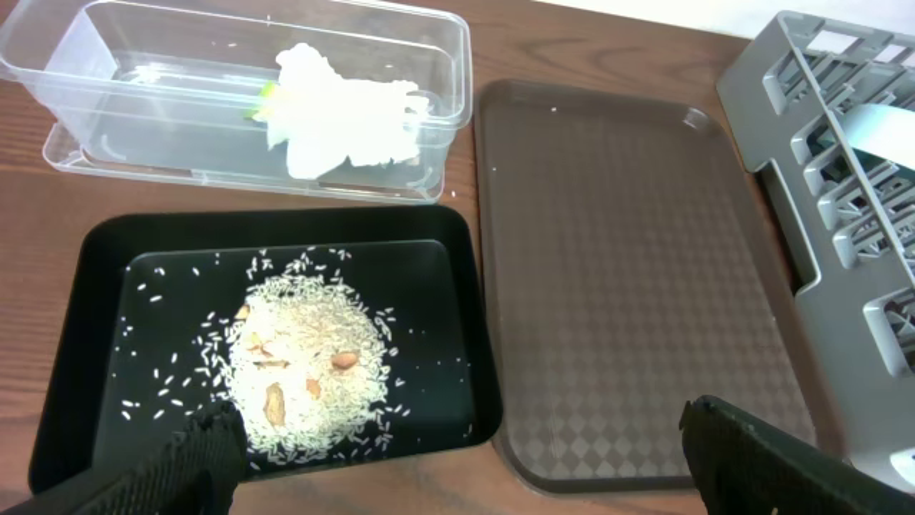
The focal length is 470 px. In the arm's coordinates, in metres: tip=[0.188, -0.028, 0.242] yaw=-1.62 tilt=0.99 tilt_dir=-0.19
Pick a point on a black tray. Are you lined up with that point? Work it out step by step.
Black tray: at (408, 271)
Going straight down, the gripper lands at: (381, 489)
Offset right in the image ≈ 0.007 m
Offset up in the image ≈ 0.165 m
Image right, in the arm's axes = (cos(yaw), sin(yaw)) = (cos(-1.62), sin(-1.62)) = (-0.049, -0.999)
Image up, in the arm's axes = (-sin(yaw), cos(yaw)) = (0.999, -0.049)
Move = offset right · image right + offset up · image up = 0.007 · (-0.049, -0.999) + 0.165 · (0.999, -0.049) = (0.164, -0.015) m
Target = tip + move = (0.188, -0.028) + (0.164, -0.015) = (0.352, -0.043) m
Length of the move = √(0.164² + (-0.015)²) = 0.165 m
Lined up (within 0.02 m)? 0.165 ≥ 0.02, so no
